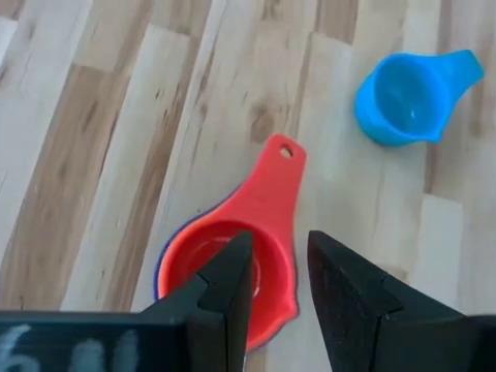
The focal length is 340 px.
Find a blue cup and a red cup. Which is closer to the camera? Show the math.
Blue cup: at (411, 91), depth ≈ 29.1 cm
Red cup: at (255, 211), depth ≈ 20.2 cm
Compare the depths: 20.2 < 29.1
Closer to the camera: red cup
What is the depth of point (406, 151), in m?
0.304
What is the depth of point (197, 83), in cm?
27.0
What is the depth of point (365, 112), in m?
0.272
